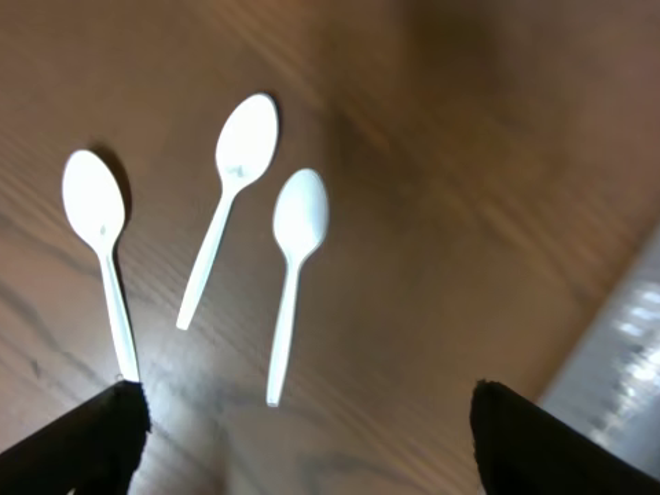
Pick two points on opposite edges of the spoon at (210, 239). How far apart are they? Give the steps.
Real size ≈ 16.9 cm
Edges: (178, 326), (265, 96)
Apparent size = √((265 − 178)² + (326 − 96)²) = 246 px
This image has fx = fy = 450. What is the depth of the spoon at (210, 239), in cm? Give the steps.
Distance from the camera = focal length × real size / apparent size = 450 × 16.9 / 246 = 30.9 cm
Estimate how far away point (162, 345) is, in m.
0.311
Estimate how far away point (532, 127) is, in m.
0.328
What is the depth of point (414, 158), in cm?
32.1
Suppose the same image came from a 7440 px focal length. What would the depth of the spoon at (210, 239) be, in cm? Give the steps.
Distance from the camera = focal length × real size / apparent size = 7440 × 16.9 / 246 = 511.1 cm
